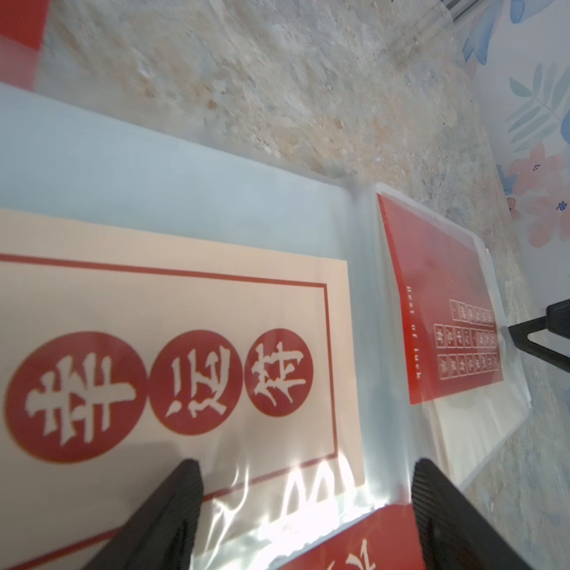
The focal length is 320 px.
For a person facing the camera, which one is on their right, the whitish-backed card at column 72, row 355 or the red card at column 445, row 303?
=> The whitish-backed card.
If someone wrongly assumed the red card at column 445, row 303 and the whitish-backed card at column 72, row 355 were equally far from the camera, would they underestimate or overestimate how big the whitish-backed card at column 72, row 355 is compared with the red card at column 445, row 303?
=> Overestimate.
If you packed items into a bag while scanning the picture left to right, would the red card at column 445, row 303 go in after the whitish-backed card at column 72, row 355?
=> Yes.
